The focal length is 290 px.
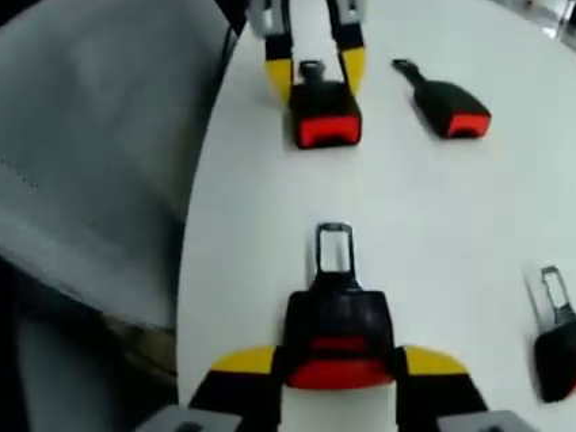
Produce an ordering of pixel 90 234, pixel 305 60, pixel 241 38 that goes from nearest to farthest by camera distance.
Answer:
pixel 90 234 → pixel 305 60 → pixel 241 38

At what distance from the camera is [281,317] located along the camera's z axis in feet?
0.479

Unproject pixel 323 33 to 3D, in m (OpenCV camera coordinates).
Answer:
(0.045, -0.283, 0.375)

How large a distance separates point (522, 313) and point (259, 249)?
0.172 metres

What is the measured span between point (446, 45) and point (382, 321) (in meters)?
0.464

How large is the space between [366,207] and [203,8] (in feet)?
1.250

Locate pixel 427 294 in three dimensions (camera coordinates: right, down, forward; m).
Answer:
(0.078, 0.045, 0.144)

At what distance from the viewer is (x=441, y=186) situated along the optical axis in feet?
0.616

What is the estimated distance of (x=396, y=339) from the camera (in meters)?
0.132

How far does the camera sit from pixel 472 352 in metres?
0.120

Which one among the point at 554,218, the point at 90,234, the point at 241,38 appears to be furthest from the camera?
the point at 241,38

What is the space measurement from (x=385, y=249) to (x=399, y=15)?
0.551 meters

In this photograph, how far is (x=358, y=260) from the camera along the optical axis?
0.527 ft

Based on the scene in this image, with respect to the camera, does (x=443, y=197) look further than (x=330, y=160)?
No

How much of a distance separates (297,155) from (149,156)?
11.7 cm

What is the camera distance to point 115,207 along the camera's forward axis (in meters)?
0.157

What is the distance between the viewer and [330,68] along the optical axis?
0.975ft

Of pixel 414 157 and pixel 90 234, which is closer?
pixel 90 234

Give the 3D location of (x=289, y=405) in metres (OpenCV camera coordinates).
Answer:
(-0.002, 0.093, 0.118)

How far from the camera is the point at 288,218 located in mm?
182

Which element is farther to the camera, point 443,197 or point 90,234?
point 443,197

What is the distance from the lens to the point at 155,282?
163 mm

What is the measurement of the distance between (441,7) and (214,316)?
88.8 centimetres
